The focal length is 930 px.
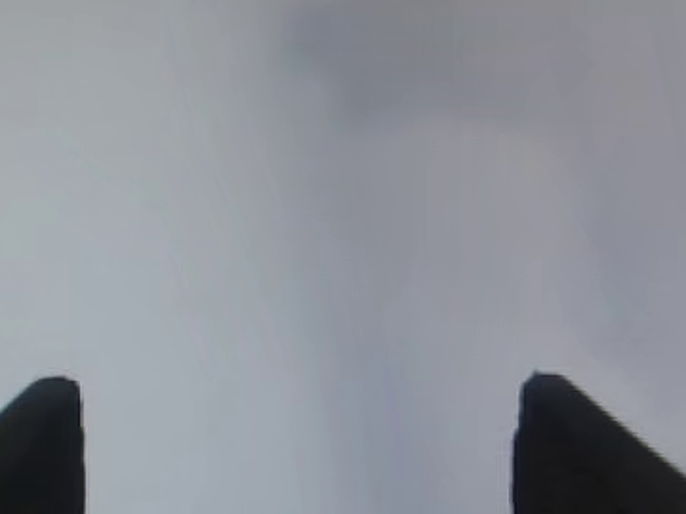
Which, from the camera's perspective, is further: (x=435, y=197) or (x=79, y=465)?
(x=435, y=197)

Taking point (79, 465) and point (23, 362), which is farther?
point (23, 362)

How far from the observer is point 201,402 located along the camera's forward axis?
13.49 inches

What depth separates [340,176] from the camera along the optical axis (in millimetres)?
356

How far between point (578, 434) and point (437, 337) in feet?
0.841

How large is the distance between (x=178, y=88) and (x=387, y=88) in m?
0.081

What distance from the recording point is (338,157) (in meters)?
0.356

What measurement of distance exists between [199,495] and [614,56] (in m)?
0.233

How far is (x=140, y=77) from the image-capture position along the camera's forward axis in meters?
0.345

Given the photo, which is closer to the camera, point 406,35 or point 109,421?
point 109,421

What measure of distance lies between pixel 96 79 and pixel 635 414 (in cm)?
24.0

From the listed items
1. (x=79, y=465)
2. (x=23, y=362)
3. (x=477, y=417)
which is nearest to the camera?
(x=79, y=465)

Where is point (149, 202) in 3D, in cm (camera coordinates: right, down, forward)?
(-7.2, -2.0, 34.4)

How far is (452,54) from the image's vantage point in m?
0.366

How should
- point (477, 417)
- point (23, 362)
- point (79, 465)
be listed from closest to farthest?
point (79, 465)
point (23, 362)
point (477, 417)

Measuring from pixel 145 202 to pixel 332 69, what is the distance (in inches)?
3.46

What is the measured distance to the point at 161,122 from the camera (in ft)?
1.135

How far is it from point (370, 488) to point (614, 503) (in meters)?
0.267

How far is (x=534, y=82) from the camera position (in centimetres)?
37.1

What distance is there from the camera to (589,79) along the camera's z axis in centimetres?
37.5

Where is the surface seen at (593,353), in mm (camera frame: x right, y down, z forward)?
(95, 36, 368)

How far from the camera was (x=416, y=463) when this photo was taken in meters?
0.355

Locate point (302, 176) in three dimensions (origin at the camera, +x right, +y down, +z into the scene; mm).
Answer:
(-16, -31, 354)
